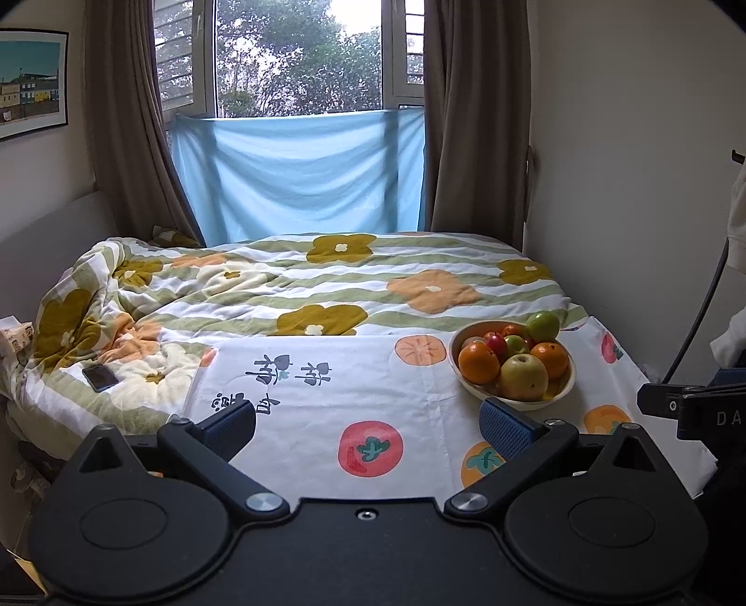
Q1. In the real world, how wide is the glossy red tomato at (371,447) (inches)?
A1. The glossy red tomato at (371,447) measures 3.0 inches across.

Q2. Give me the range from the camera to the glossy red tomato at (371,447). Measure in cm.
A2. The camera sees the glossy red tomato at (371,447) at a depth of 39.6 centimeters.

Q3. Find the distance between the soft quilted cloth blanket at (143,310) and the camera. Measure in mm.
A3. Along the camera's viewing axis, the soft quilted cloth blanket at (143,310) is 1018 millimeters out.

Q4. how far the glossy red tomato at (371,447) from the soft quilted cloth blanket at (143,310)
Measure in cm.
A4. The straight-line distance between the glossy red tomato at (371,447) and the soft quilted cloth blanket at (143,310) is 101.1 centimeters.

